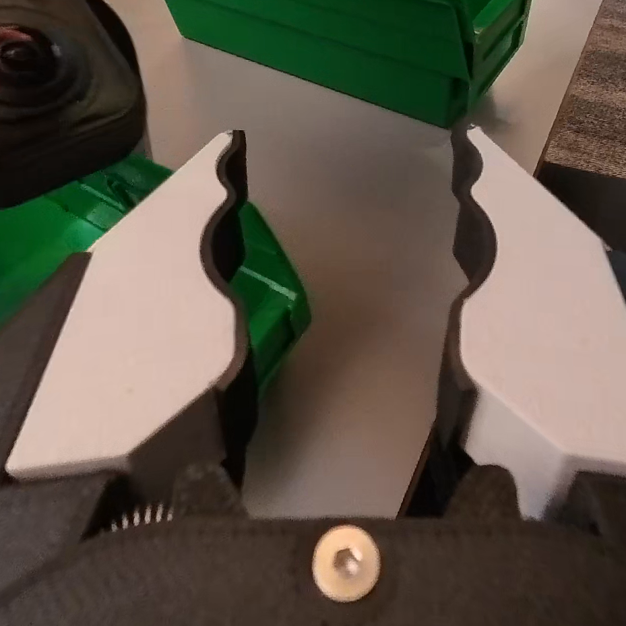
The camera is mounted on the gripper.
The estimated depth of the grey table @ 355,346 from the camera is 28.9 cm.
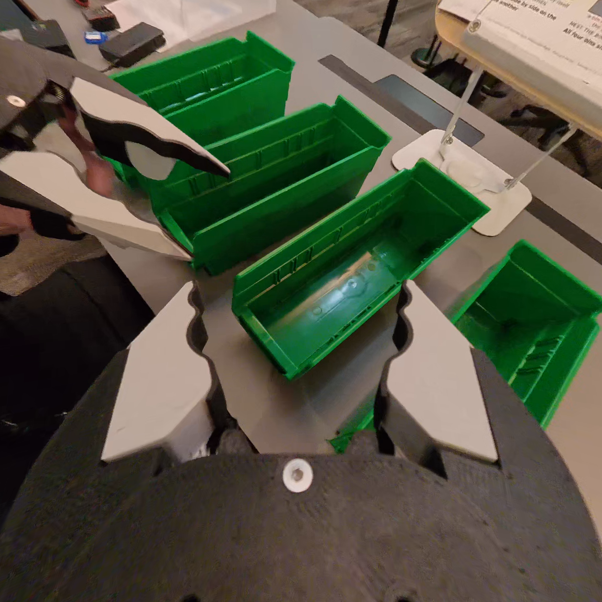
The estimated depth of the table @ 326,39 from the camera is 61.4 cm.
